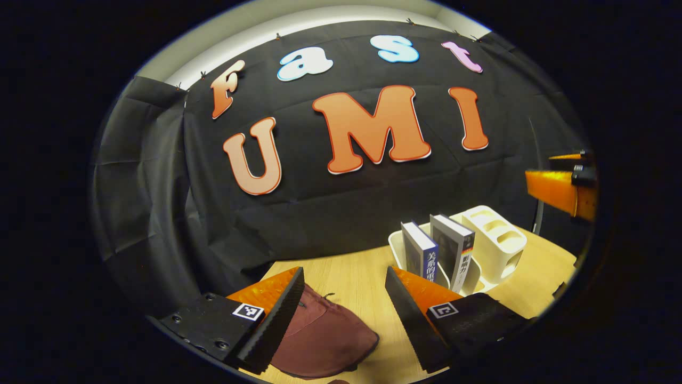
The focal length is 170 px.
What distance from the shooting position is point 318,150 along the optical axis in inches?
21.63

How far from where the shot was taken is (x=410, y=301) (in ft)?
0.273

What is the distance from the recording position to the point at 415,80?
437mm

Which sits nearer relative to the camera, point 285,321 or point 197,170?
point 285,321

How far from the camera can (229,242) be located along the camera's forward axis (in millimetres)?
691

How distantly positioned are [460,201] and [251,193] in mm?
861

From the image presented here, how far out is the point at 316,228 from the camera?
0.648 m

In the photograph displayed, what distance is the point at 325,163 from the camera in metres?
0.559

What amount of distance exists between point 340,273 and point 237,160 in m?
0.659

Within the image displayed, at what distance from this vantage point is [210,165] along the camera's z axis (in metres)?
0.633

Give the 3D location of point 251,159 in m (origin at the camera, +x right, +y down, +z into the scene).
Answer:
(-0.351, -0.165, 0.605)

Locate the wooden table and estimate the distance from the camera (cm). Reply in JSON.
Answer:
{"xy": [352, 277], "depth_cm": 53.6}

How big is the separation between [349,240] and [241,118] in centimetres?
73.5

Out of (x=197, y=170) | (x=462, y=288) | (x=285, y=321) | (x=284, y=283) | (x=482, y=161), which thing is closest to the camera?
(x=285, y=321)

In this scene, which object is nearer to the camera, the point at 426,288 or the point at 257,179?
the point at 426,288

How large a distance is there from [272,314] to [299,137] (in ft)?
1.879

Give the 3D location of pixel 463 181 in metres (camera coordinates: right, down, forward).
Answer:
(0.474, -0.065, 0.521)

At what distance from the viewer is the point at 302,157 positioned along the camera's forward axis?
0.563m
